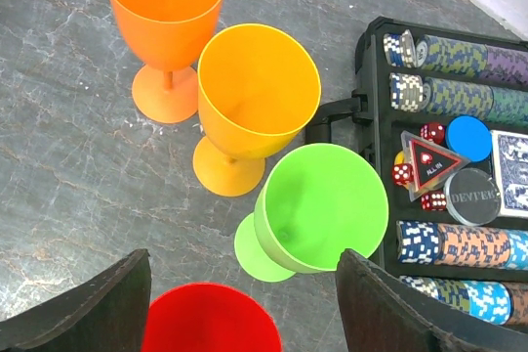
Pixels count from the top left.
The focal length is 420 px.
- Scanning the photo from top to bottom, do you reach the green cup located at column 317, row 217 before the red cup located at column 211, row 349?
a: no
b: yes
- b
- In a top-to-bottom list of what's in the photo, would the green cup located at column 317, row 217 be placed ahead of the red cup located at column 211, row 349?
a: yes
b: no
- a
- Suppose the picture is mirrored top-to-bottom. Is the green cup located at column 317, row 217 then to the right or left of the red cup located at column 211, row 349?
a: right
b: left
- a
